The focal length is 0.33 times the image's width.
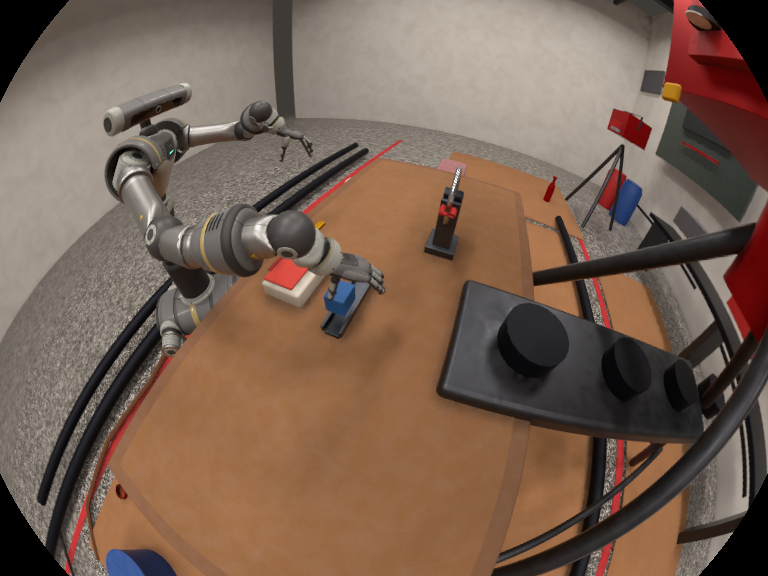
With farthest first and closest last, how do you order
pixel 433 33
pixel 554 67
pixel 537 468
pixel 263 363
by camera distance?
pixel 433 33, pixel 554 67, pixel 537 468, pixel 263 363

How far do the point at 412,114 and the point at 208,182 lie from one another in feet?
16.381

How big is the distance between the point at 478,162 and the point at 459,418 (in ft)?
14.761

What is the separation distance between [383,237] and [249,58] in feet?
26.134

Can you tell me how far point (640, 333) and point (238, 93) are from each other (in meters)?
9.169

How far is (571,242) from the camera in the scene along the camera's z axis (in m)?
2.281

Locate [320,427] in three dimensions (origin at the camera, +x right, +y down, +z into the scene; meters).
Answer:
(-0.128, 0.280, 0.454)

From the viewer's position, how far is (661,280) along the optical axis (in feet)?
7.315

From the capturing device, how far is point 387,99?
536.3cm

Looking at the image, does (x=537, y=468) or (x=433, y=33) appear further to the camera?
(x=433, y=33)

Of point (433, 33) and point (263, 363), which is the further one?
point (433, 33)

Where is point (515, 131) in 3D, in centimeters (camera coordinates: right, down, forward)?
(314.4, -374.1, 479.5)

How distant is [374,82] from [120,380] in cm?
733.0

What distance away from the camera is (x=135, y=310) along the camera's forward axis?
1.504m

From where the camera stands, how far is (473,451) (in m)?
0.428

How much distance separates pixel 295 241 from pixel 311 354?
324 mm

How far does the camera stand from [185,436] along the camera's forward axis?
0.385m

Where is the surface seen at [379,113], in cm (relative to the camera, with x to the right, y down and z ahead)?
(-11.9, -460.7, 571.3)

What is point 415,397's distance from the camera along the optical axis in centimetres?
51.1

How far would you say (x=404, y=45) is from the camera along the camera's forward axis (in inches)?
163.96

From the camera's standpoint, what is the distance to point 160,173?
538mm

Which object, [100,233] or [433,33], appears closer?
[100,233]

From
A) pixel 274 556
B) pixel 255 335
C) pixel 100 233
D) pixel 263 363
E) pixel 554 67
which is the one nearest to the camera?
pixel 274 556
